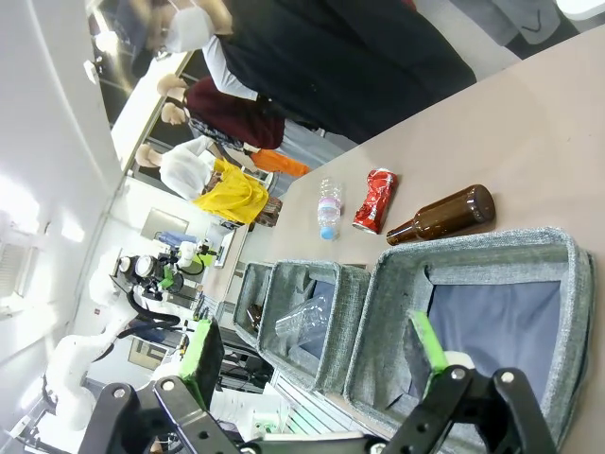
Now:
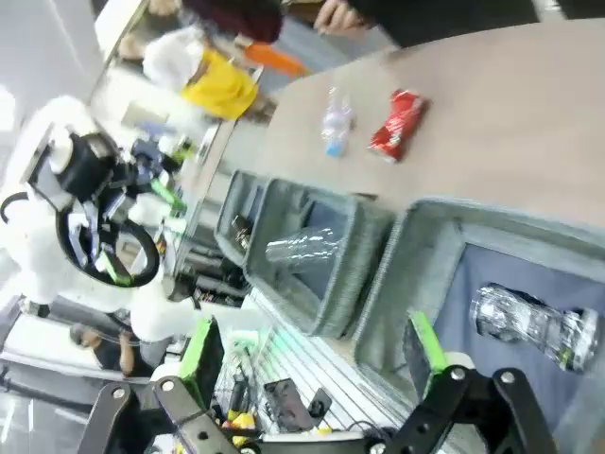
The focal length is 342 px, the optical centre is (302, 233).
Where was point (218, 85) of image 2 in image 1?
[231, 191]
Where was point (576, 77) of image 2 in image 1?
[510, 119]
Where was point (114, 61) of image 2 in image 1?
[132, 169]
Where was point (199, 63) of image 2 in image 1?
[213, 171]
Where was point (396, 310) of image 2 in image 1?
[383, 353]
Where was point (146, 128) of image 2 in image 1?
[166, 238]
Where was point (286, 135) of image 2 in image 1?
[291, 229]
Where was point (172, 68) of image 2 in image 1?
[187, 176]
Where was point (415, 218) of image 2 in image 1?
[387, 270]
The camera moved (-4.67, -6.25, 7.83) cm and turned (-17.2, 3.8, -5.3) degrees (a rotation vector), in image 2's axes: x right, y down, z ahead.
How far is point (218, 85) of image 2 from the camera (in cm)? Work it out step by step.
Same point in image 1: (231, 191)
Lens distortion: too large to triangulate
Estimated depth ≈ 223.9 cm
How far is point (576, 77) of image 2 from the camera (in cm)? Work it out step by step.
Same point in image 1: (510, 119)
Lens distortion: too large to triangulate
Estimated depth ≈ 29.8 cm
